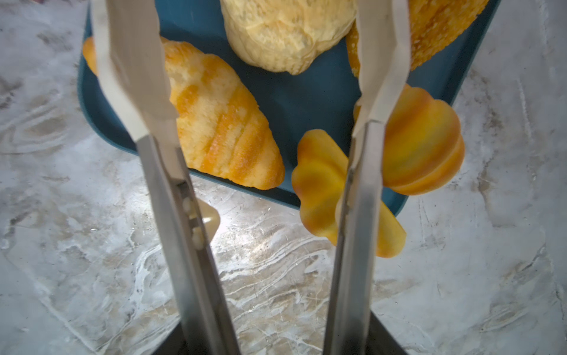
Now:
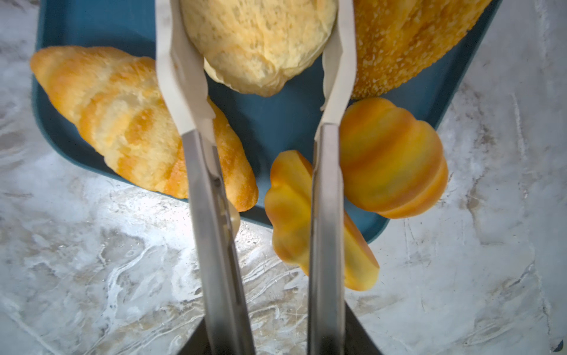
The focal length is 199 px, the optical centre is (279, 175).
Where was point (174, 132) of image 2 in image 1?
[215, 107]
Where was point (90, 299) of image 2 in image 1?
[118, 283]
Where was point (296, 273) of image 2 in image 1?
[316, 256]
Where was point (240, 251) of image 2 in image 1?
[264, 233]
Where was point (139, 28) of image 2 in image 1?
[175, 19]
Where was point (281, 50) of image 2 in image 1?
[319, 24]
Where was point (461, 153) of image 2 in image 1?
[471, 136]
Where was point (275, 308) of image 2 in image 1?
[296, 292]
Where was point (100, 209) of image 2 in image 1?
[131, 192]
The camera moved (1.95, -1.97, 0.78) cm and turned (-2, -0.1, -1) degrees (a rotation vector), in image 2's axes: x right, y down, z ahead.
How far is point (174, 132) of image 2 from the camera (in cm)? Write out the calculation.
Same point in image 1: (215, 107)
Lens distortion: small
With the camera's turn undone = (215, 107) rotated by (2, 0.1, 1) degrees = (216, 98)
Parallax in x = 216 - 174 = 42 px
Pixels from centre = 216 - 279 = -63 px
Depth = (focal length × move right - pixels from centre × move ahead) / parallax = (199 × 1.95 - (-63) × 0.78) / 42 = (388.05 - (-49.14)) / 42 = 437.19 / 42 = 10.4 cm
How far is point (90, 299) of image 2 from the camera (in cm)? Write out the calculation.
Same point in image 1: (118, 283)
Lens distortion: small, but non-square pixels can throw off triangulation
Estimated depth ≈ 17.4 cm
